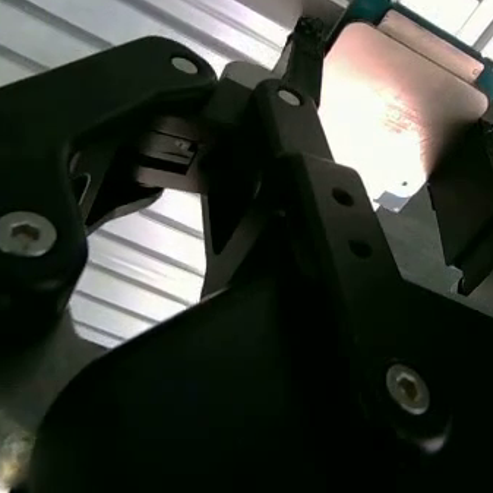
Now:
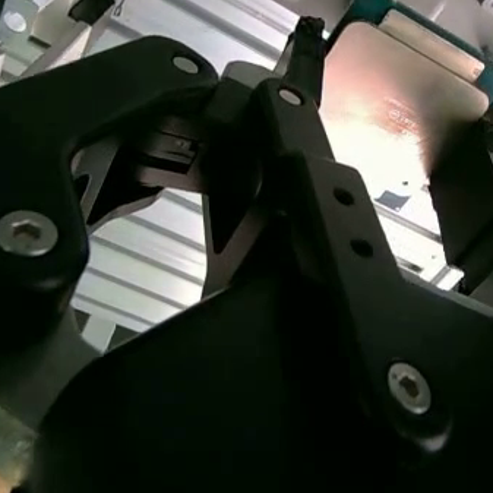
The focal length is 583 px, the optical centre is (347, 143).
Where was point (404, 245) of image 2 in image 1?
hidden
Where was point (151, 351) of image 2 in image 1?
on the gripper
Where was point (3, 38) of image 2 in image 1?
out of view
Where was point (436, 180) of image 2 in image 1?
on the gripper
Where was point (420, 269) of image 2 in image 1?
hidden
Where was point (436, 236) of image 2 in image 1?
hidden
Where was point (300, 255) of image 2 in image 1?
on the gripper
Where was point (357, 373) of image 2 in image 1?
on the gripper
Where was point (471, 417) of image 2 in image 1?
on the gripper
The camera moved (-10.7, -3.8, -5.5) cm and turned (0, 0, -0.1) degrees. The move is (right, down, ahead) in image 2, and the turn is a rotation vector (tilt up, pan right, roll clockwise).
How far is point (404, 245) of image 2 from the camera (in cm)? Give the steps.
In image 1: hidden, so can't triangulate
Depth ≈ 51.5 cm
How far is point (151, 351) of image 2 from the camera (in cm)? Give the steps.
In image 1: it moves with the camera, so can't triangulate
Depth ≈ 6.1 cm
